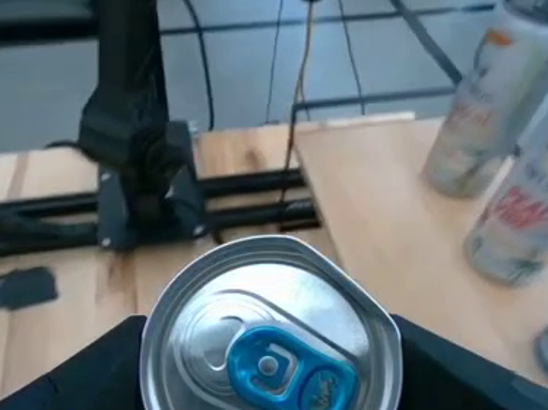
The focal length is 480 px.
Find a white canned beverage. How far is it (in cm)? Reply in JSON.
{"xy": [531, 38], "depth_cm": 29.6}
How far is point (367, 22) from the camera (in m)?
2.49
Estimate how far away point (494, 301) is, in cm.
34.8
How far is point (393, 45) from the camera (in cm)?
234.5
